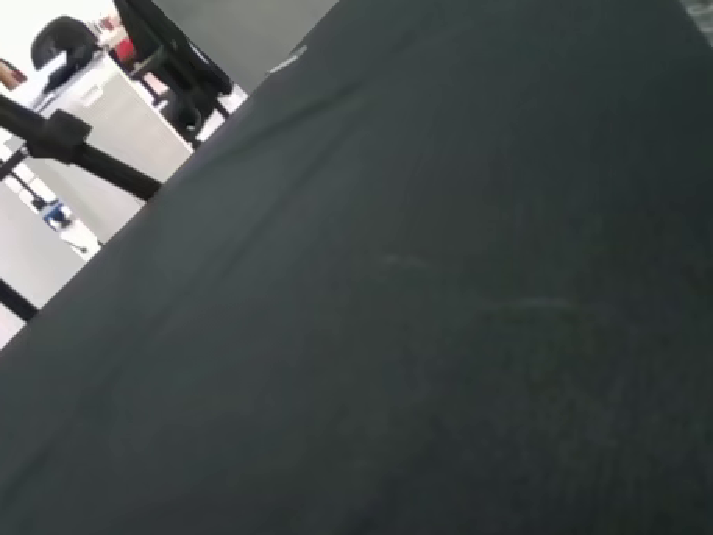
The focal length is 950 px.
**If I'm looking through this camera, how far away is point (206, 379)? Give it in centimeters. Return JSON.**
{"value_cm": 35.5}

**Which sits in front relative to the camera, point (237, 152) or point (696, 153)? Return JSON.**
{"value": "point (696, 153)"}

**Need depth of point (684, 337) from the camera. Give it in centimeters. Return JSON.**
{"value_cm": 19.7}

